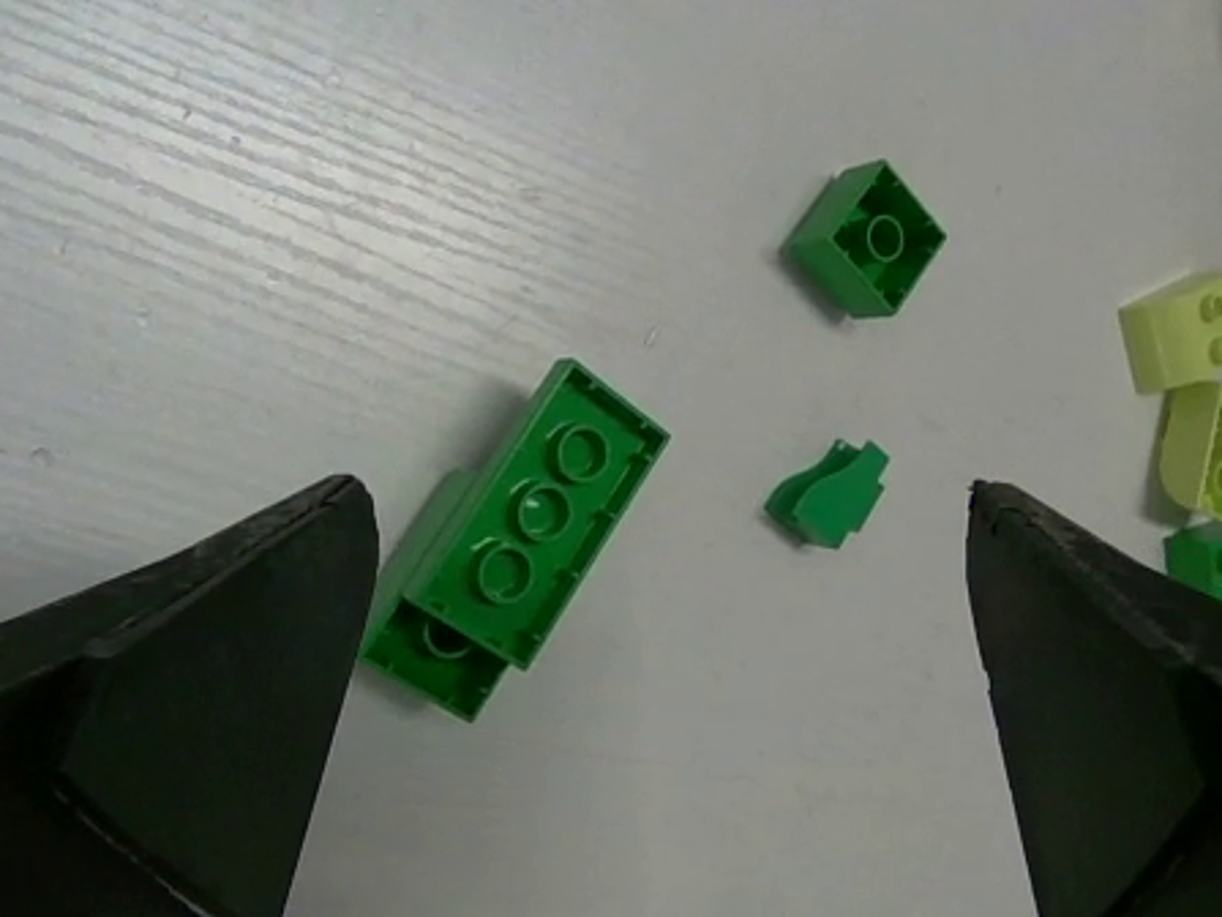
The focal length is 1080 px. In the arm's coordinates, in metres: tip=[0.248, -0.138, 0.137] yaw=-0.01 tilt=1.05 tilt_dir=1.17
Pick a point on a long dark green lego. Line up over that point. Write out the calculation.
Long dark green lego: pixel (497, 577)
Where the gripper would land: (392, 475)
Gap right in the picture: about 0.016 m
Gap up in the picture: about -0.022 m
Picture right, in the arm's axes = (cos(yaw), sin(yaw)) = (cos(-0.01), sin(-0.01)) = (1.000, -0.010)
Picture up, in the arm's axes = (-sin(yaw), cos(yaw)) = (0.010, 1.000)
Move = gap right * picture right + gap up * picture up = 0.016 * (1.000, -0.010) + (-0.022) * (0.010, 1.000) = (0.016, -0.022) m
Target = tip + move = (0.248, -0.138) + (0.016, -0.022) = (0.264, -0.160) m
Length of the move = sqrt(0.016^2 + (-0.022)^2) = 0.027 m
Lined up to begin with (within 0.02 m)? 0.027 >= 0.02, so no
